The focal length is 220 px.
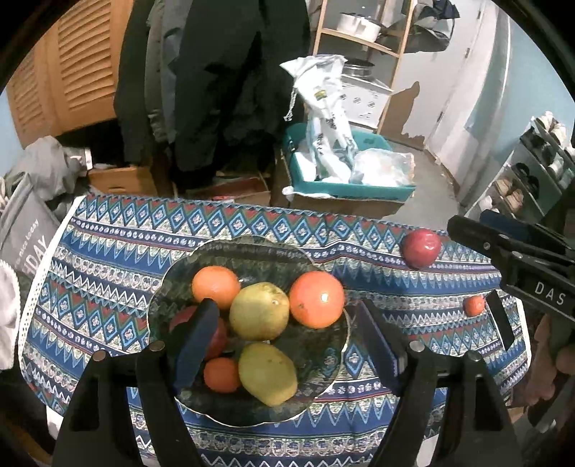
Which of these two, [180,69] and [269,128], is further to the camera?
[269,128]

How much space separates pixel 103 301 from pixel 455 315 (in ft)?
2.089

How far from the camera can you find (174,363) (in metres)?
0.064

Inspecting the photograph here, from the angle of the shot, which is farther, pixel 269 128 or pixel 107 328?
pixel 269 128

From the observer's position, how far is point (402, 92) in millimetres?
1180

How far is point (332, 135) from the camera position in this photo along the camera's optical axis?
487mm

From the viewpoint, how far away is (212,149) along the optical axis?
0.500 meters

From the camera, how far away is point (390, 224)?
0.394 metres

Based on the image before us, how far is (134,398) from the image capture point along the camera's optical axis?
18.3cm

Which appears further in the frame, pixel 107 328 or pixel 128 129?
pixel 128 129

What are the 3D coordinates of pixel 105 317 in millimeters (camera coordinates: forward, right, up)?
(240, -278, -115)

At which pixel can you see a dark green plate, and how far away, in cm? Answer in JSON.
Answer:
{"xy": [252, 248], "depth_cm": 31.6}

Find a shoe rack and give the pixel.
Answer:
(532,172)

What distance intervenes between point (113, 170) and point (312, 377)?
0.876 meters

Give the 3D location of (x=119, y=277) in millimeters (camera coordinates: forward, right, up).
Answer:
(279, -269, -57)

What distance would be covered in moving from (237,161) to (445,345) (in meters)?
0.816

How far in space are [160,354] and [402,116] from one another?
6.281 feet

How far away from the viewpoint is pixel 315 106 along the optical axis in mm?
418

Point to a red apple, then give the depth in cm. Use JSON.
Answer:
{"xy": [421, 248], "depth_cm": 33.0}

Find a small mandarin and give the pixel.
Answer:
[473, 305]

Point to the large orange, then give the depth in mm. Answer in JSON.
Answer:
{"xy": [316, 304], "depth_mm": 231}

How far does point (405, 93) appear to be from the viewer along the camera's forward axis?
3.872 feet

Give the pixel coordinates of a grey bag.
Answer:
(25, 230)
